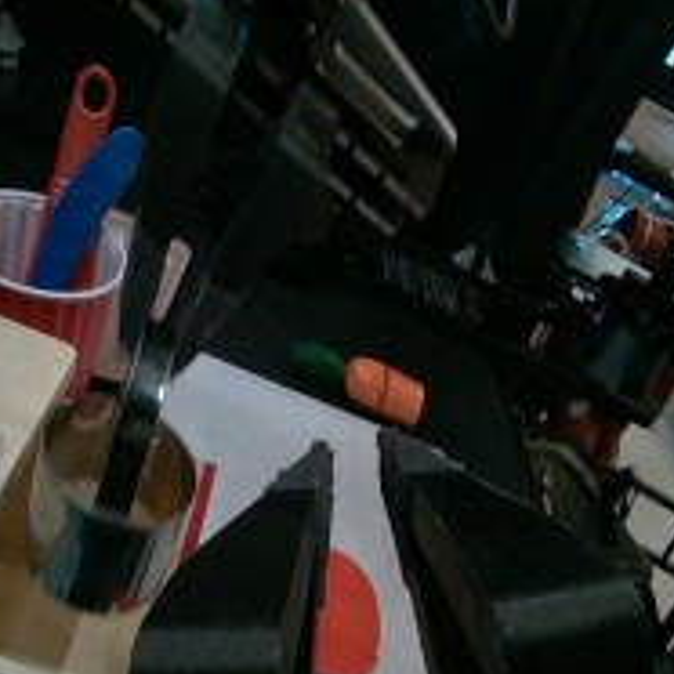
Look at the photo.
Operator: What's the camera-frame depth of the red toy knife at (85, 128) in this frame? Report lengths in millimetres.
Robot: About 334 millimetres from the camera.
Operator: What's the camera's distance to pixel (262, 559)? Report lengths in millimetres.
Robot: Its depth is about 88 millimetres.
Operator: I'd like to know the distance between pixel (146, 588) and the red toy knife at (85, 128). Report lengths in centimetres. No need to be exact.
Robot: 21 centimetres
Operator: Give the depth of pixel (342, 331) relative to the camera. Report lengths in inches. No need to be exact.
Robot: Depth: 23 inches.
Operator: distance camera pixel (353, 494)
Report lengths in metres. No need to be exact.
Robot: About 0.42 metres.
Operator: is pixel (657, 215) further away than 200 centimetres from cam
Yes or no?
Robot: No
